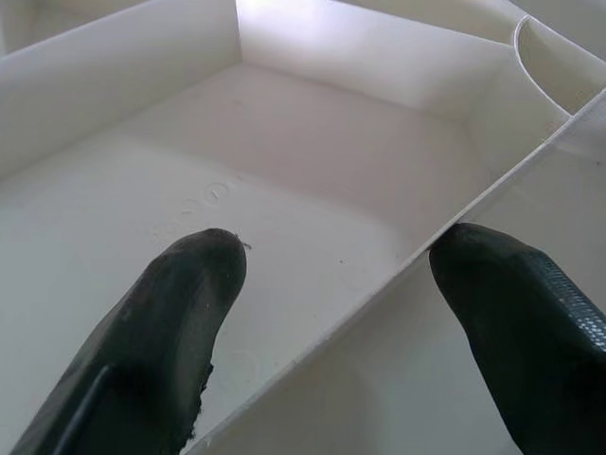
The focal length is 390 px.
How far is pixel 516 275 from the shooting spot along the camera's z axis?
0.067 metres

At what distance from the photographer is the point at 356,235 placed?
14.3 cm

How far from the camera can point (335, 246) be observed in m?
0.139

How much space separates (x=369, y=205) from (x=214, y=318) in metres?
0.088

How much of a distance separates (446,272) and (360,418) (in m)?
0.044

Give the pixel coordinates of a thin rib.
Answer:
(380, 294)

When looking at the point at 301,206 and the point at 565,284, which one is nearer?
the point at 565,284

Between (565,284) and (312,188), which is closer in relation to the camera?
(565,284)

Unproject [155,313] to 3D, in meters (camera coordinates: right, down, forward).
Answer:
(-0.023, 0.013, 0.060)

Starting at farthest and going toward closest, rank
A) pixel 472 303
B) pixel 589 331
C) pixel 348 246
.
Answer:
pixel 348 246 → pixel 472 303 → pixel 589 331

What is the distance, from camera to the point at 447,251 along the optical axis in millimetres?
91

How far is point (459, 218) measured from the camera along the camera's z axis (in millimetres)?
109

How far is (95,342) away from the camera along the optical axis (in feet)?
0.189

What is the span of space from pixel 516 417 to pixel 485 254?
30 millimetres

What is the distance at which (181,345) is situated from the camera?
2.47 inches

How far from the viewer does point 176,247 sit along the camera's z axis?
7.9 cm

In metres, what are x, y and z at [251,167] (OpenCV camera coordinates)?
(-0.023, -0.026, 0.166)

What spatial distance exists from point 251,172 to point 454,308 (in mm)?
101
